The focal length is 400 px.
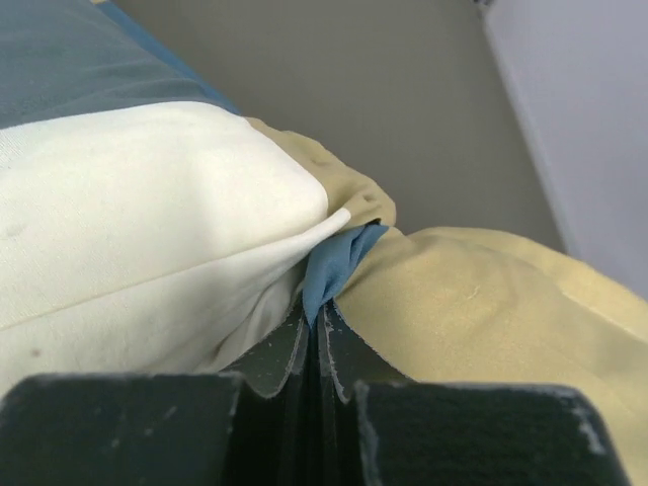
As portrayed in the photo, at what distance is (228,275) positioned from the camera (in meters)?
0.151

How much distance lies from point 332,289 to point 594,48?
0.432 m

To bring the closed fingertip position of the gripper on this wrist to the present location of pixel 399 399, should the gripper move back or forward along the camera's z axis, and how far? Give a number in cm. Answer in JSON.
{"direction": "back", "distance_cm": 11.6}

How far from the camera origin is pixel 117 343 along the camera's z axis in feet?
0.478

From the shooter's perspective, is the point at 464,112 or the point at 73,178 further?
the point at 464,112

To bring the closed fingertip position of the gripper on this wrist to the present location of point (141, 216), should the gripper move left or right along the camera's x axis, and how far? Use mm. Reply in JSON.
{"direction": "left", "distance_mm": 71}

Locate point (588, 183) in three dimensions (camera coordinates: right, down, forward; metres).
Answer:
(0.285, -0.067, 0.423)

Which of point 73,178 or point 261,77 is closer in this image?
point 73,178

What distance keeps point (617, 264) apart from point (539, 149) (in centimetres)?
14.7

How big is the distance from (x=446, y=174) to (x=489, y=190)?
4.9cm

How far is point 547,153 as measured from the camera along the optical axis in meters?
0.456

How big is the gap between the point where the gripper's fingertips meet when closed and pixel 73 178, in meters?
0.110

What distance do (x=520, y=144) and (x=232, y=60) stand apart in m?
0.316

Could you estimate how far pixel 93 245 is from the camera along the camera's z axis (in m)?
0.154

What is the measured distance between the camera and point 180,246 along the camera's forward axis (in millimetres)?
157

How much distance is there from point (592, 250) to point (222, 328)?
1.405 feet

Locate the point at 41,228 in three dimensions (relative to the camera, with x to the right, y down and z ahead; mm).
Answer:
(-109, -7, 151)

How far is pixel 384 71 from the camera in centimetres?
41.9

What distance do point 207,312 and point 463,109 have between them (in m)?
0.378

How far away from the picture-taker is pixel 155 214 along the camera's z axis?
162mm

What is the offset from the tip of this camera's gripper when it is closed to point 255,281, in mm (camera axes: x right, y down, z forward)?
(-22, -7, 2)

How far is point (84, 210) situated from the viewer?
157 mm

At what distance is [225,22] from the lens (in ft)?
1.296

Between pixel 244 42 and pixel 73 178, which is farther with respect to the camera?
pixel 244 42

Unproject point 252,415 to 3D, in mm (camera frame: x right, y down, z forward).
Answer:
(-7, 16, 37)
